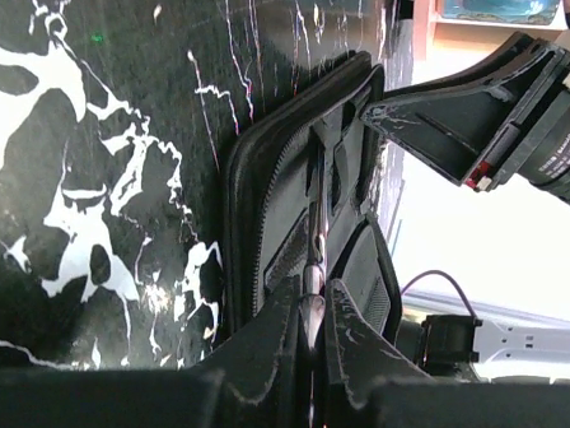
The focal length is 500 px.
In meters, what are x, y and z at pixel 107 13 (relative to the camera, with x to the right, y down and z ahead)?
(-0.034, -0.039, 0.099)

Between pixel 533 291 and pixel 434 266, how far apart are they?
0.201 meters

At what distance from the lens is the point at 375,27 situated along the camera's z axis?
0.369m

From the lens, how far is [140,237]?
0.400 ft

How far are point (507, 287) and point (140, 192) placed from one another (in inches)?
39.35

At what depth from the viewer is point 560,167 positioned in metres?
0.304

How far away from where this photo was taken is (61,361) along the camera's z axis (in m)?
0.103

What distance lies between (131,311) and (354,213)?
0.732ft

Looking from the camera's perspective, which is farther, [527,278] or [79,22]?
[527,278]

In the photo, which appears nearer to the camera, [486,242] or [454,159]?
[454,159]

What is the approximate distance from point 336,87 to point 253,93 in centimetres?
8.8

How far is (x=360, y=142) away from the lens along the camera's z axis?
31.2cm

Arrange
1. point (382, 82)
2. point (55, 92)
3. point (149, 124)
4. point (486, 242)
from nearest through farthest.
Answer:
point (55, 92) → point (149, 124) → point (382, 82) → point (486, 242)

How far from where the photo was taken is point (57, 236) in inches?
3.77

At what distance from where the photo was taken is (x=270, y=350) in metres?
0.086

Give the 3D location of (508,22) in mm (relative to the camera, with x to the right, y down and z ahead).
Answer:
(225, -193, 487)

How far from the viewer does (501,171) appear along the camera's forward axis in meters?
0.303

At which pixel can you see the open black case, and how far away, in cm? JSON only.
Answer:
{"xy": [270, 200], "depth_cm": 18.3}
